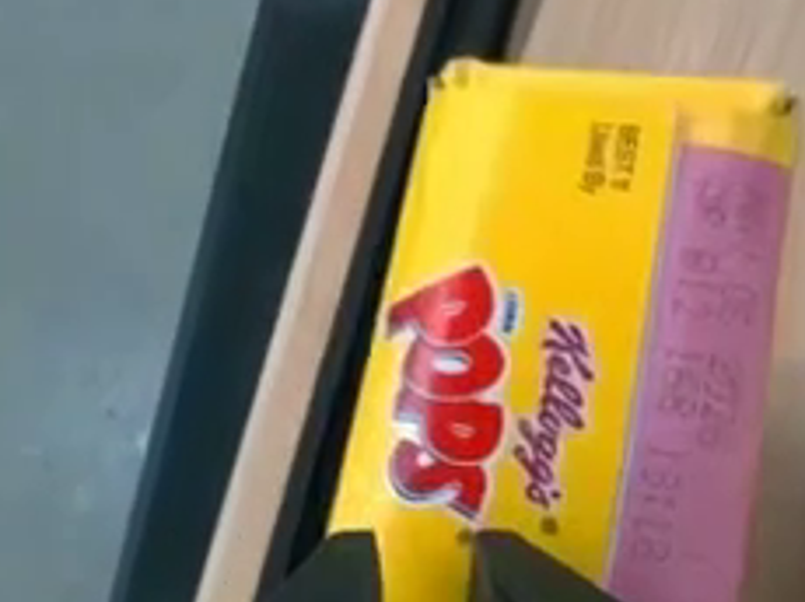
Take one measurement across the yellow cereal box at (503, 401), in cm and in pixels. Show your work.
Physical span ≈ 3.9 cm
Edge pixels: (362, 385), (758, 432)
Apparent span = √((758 − 362)² + (432 − 385)²) = 399 px
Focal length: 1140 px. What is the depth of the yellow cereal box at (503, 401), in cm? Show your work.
Depth = focal length × physical span ÷ apparent span = 1140 × 3.9 ÷ 399 = 11.1 cm
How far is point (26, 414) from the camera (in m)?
1.287
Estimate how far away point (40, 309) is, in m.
1.306
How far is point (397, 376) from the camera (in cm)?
11.6
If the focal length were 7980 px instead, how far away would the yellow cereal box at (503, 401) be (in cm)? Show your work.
Depth = focal length × physical span ÷ apparent span = 7980 × 3.9 ÷ 399 = 78.0 cm
